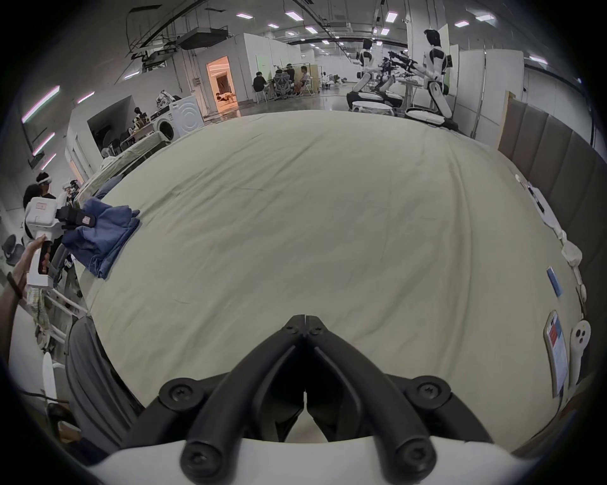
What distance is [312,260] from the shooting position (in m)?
0.191

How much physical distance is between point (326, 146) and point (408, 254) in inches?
12.80

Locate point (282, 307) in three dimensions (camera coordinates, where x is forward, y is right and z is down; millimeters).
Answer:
(161, -19, 61)

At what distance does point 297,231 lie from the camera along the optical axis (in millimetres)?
220

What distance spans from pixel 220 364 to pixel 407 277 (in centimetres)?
20.2

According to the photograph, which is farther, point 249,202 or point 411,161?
point 411,161

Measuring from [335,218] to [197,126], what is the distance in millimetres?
3113

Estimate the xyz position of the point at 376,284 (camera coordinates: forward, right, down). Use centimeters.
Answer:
(16.6, 7.2, 4.1)

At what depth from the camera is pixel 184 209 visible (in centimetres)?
28.3

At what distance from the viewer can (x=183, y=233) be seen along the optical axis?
0.790 feet

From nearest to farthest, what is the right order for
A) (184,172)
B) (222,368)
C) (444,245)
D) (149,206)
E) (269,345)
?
(269,345)
(222,368)
(444,245)
(149,206)
(184,172)

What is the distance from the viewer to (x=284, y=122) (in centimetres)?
61.9

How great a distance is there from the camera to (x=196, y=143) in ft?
2.065

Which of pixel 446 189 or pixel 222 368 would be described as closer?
pixel 222 368

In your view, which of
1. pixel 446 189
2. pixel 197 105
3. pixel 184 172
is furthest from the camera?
pixel 197 105

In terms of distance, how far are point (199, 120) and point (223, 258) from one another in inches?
123.93

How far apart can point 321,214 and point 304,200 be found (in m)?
0.041

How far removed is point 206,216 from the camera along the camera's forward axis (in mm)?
260

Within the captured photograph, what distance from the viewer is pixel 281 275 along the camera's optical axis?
184mm

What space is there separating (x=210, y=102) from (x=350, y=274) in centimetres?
841.9

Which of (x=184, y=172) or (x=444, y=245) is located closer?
(x=444, y=245)

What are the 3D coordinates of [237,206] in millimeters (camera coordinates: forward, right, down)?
(266, -103, -56)

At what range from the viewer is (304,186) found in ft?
0.925
